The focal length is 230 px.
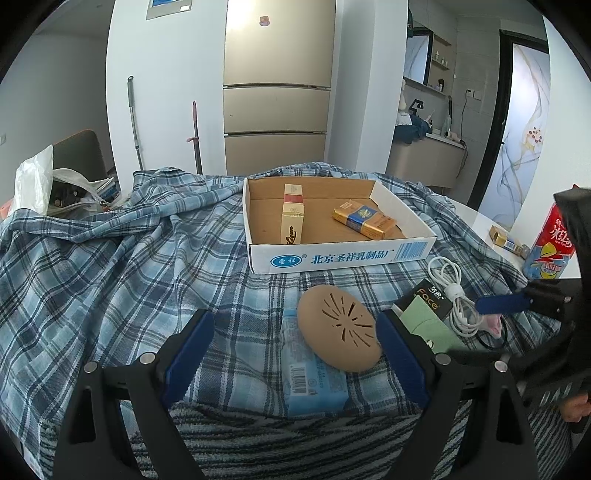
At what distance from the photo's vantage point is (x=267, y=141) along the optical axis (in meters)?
1.035

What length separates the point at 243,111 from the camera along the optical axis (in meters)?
0.913

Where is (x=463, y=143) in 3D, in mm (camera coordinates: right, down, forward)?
(1373, -866, 1325)

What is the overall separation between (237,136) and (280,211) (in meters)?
0.847

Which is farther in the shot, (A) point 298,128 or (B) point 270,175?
(A) point 298,128

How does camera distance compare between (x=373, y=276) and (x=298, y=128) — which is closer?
(x=373, y=276)

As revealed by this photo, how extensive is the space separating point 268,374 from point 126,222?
0.253 meters

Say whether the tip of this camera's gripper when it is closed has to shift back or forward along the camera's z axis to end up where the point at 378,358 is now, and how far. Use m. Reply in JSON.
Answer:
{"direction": "forward", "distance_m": 0.019}

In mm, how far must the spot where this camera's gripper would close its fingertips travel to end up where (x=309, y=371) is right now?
48

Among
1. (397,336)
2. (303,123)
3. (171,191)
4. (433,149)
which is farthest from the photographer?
(433,149)

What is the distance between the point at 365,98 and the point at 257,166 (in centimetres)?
75.2

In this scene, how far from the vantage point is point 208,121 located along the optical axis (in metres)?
1.295

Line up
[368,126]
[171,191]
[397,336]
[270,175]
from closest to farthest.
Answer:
[397,336] → [171,191] → [270,175] → [368,126]

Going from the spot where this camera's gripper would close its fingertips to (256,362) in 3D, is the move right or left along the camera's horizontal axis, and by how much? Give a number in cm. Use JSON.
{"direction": "left", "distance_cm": 3.1}

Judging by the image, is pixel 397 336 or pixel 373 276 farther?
pixel 373 276

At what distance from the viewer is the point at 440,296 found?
0.661 ft

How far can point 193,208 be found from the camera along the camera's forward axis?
321 mm

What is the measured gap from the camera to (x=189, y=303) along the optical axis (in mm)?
178

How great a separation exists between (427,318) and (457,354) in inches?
2.14

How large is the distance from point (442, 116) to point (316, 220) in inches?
86.27

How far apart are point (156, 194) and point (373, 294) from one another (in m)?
0.361

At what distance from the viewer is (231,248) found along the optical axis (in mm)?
272

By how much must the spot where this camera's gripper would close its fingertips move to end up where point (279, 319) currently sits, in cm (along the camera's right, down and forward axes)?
(-1.4, 2.9, 6.7)

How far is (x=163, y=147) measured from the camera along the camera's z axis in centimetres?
130.2

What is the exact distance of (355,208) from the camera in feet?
1.115

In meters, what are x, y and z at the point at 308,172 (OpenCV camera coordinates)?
(0.025, -0.148, 0.420)

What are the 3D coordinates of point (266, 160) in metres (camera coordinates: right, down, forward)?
(-0.149, -0.457, 1.101)
